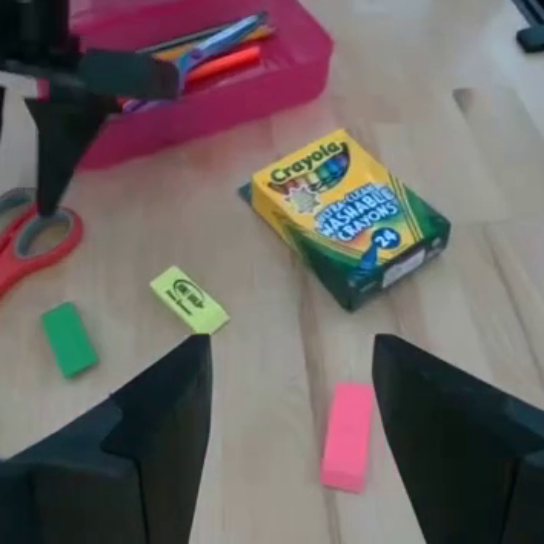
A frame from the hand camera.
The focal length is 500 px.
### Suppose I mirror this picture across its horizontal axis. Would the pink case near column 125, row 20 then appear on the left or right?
Left

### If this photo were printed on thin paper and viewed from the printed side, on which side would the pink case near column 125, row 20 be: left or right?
Left

